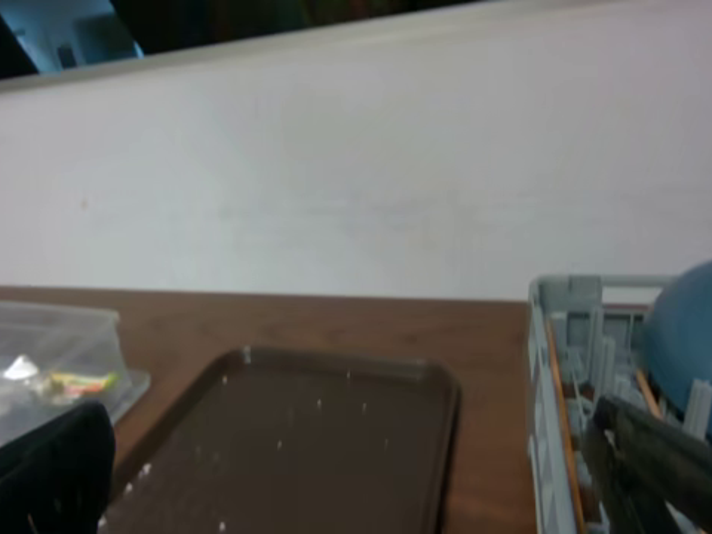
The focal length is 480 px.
**Question:** Okay, the surface at <22, 451> versus the surface at <436, 165>: which one's closer to the camera? Answer in JSON.
**Answer:** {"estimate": "surface at <22, 451>"}

**Question:** Okay, the surface at <565, 478> versus the surface at <365, 132>: which one's closer to the camera? Answer in JSON.
**Answer:** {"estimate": "surface at <565, 478>"}

**Question:** Okay, the surface at <533, 135> versus the surface at <362, 292>: which one's closer to the camera? Answer in JSON.
**Answer:** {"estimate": "surface at <533, 135>"}

**Question:** Please report the distance between the lens and the surface at <98, 150>. I need it in millimeters. Answer in JSON.
**Answer:** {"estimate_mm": 756}

**Question:** Please estimate how far the surface at <565, 478> lies from the surface at <365, 132>. I need it in millimeters. Answer in JSON.
**Answer:** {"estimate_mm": 471}

